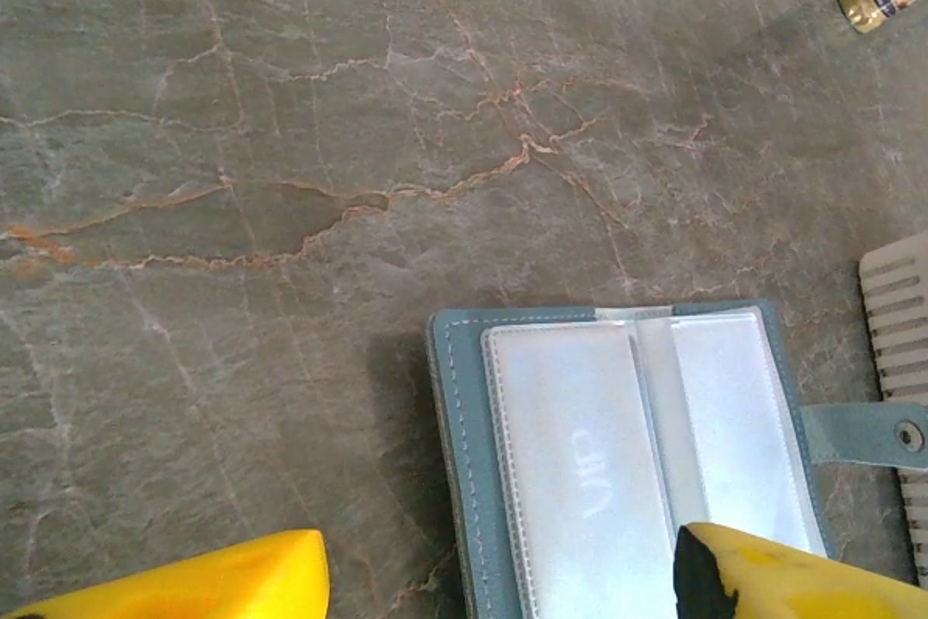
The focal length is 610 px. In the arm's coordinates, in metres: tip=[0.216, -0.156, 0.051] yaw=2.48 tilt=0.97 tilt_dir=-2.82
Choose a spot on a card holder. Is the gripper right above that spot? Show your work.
Card holder: pixel (622, 472)
Where the gripper would land: (372, 549)
Error right in the picture ≈ 0.063 m
Error up in the picture ≈ 0.018 m
Picture right, in the arm's axes = (cos(yaw), sin(yaw)) = (cos(2.48), sin(2.48)) = (-0.789, 0.614)
Picture up, in the arm's axes = (-sin(yaw), cos(yaw)) = (-0.614, -0.789)
Move = error right × picture right + error up × picture up = 0.063 × (-0.789, 0.614) + 0.018 × (-0.614, -0.789) = (-0.061, 0.024) m
New position = tip + move = (0.216, -0.156) + (-0.061, 0.024) = (0.155, -0.132) m
Distance to move = √((-0.061)² + 0.024²) = 0.066 m
Lined up (within 0.02 m)? 0.066 ≥ 0.02, so no
